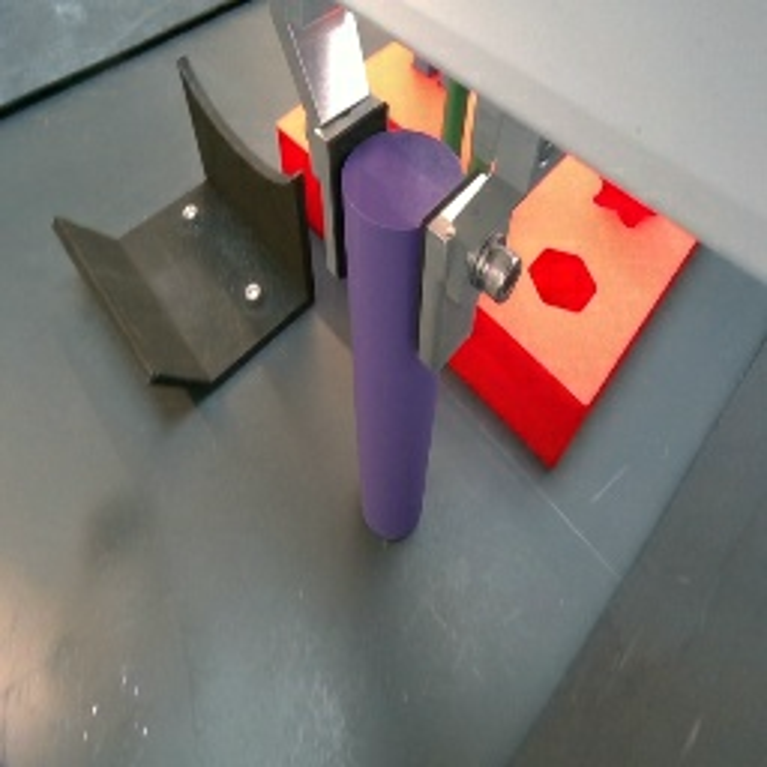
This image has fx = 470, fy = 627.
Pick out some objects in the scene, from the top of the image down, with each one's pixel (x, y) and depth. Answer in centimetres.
1. red block with holes: [597, 262]; 25.2 cm
2. black plastic bracket: [205, 283]; 30.0 cm

